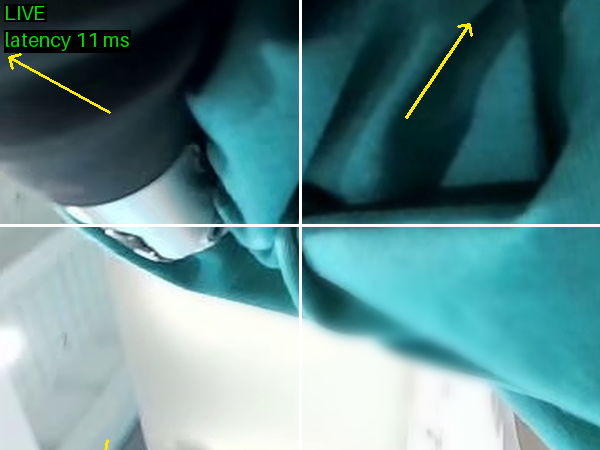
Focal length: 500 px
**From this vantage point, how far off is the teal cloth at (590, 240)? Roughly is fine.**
About 3 inches

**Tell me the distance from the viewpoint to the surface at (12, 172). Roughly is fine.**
About 3 inches

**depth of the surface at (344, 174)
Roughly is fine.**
About 3 inches

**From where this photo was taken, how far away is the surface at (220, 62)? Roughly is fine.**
About 3 inches

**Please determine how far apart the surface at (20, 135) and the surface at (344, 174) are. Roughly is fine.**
About 2 inches

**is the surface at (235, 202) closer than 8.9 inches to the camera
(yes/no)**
Yes

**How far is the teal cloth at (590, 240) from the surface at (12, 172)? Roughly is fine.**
About 3 inches

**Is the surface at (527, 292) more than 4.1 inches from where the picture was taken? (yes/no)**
No

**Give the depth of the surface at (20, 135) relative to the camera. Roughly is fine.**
About 3 inches

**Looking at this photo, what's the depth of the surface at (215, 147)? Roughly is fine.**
About 3 inches

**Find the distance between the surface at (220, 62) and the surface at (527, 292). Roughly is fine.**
About 2 inches

